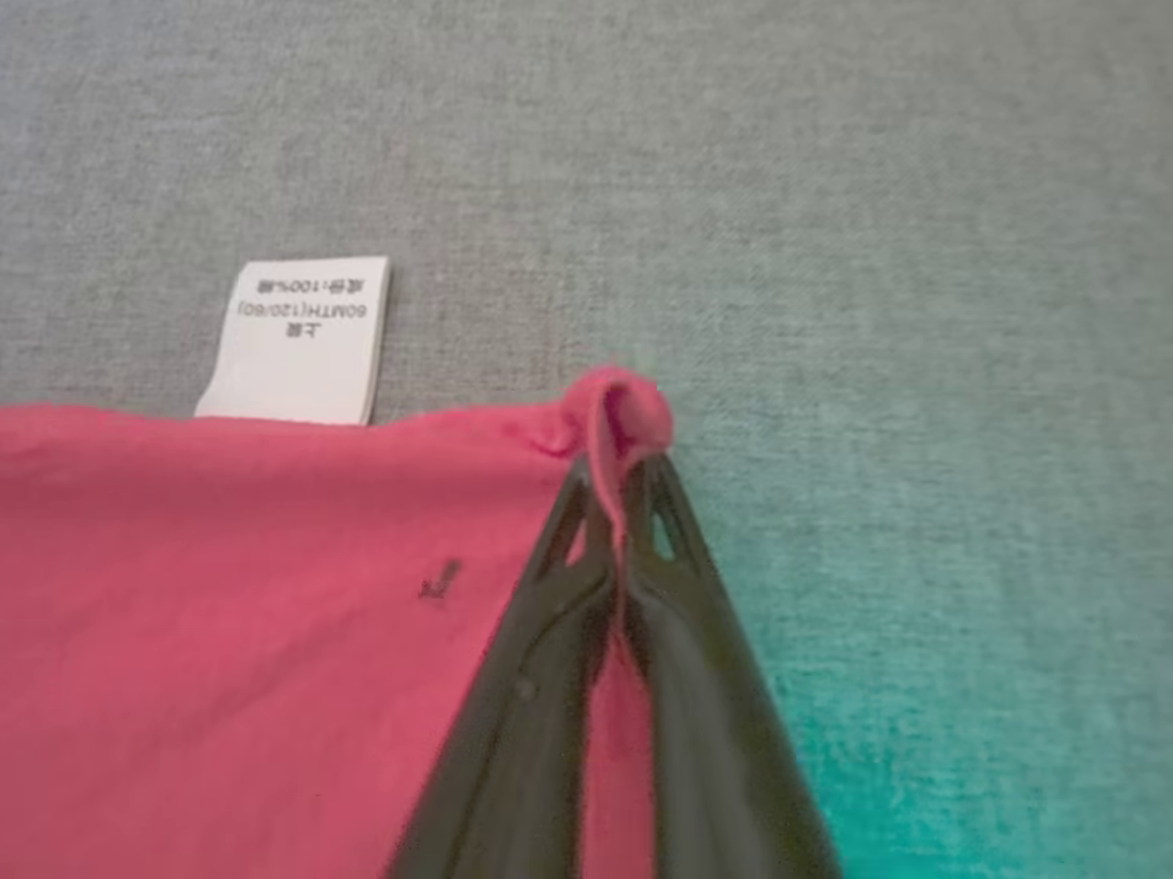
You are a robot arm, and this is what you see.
Prompt: Which way sideways should the white care label near column 303, row 321 move so that it sits halfway across the photo horizontally?
Response: right

Prompt: Taking the white care label near column 303, row 321 as reference, does the garment near column 83, row 637 lie to the right or left of it in the picture?
Response: left

Prompt: Robot gripper fingers open to 1 centimetre: is the white care label near column 303, row 321 too wide to fit between them?
Response: Yes.

Prompt: The garment near column 83, row 637 is the goal: which vertical direction on screen gets the white care label near column 303, row 321 there?
Response: down

